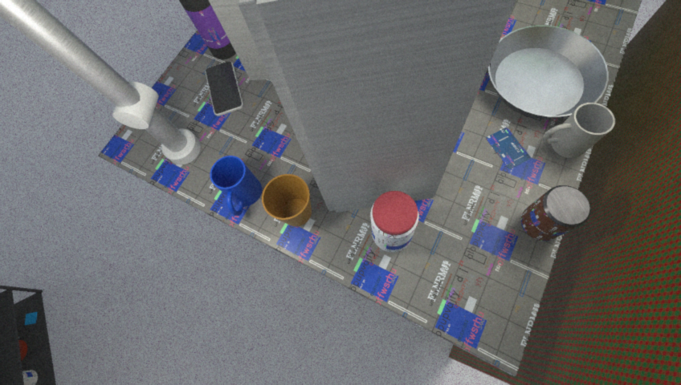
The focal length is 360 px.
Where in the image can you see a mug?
(230, 176)

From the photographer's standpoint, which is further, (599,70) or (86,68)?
(599,70)

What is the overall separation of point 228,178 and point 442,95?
0.506 metres

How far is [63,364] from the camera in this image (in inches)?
62.95

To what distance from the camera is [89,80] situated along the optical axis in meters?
0.565

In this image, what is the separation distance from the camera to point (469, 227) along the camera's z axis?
0.703 m

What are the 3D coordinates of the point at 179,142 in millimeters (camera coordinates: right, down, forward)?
(-350, -109, 775)

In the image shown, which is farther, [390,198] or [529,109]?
[529,109]

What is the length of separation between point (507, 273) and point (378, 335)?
0.968 metres

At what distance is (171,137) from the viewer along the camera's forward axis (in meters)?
0.749

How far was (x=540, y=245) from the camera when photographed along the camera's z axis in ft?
2.221

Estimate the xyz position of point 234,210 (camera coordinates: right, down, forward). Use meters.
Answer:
(-0.207, 0.035, 0.692)

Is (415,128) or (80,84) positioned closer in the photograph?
(415,128)

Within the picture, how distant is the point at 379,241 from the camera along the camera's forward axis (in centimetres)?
65.4

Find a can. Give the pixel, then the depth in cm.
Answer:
(556, 212), 58.7 cm

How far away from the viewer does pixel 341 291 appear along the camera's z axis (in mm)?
1586

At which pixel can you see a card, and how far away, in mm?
[507,147], 753 mm

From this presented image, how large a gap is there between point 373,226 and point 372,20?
0.366 meters

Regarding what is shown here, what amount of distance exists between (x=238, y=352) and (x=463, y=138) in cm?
132.2

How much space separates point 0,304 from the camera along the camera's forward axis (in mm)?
1563
